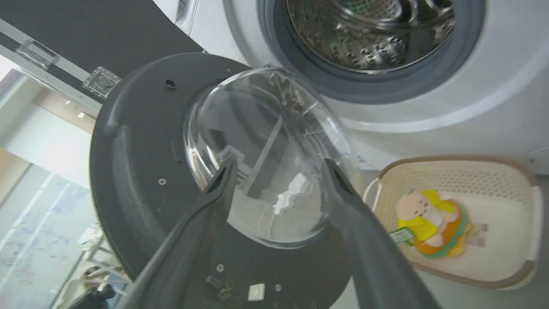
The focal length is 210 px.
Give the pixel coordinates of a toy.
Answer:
(429, 219)

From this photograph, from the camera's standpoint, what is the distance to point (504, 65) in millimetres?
237

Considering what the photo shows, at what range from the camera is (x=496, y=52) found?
232 mm

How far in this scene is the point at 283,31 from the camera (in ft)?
1.385
